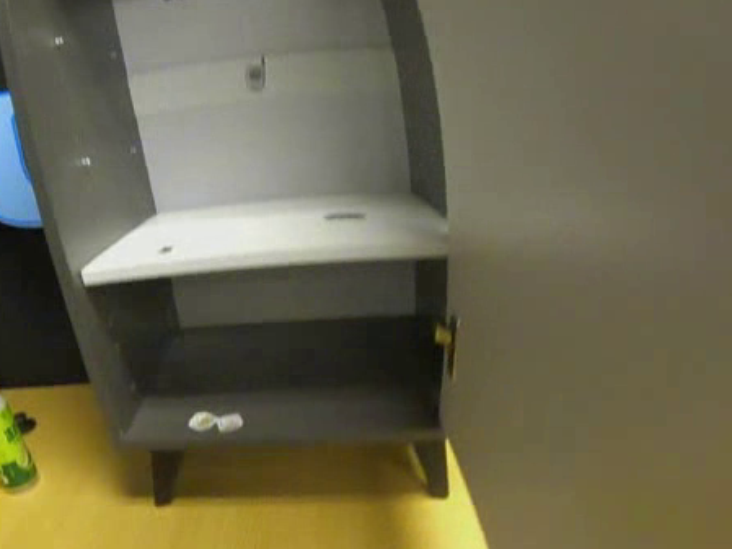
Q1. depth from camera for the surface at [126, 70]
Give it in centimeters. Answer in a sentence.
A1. The surface at [126, 70] sits 62.1 centimeters from the camera.

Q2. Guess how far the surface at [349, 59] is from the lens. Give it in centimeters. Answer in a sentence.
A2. Seen from the camera, the surface at [349, 59] lies at a depth of 65.5 centimeters.

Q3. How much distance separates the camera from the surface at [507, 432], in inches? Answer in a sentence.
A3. Seen from the camera, the surface at [507, 432] lies at a depth of 13.4 inches.

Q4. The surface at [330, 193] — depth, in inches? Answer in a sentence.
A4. From where the picture was taken, the surface at [330, 193] is about 28.2 inches away.

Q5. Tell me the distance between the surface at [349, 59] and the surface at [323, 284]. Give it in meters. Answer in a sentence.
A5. The distance of the surface at [349, 59] from the surface at [323, 284] is about 0.367 meters.

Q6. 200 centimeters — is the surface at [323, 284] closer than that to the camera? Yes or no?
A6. yes

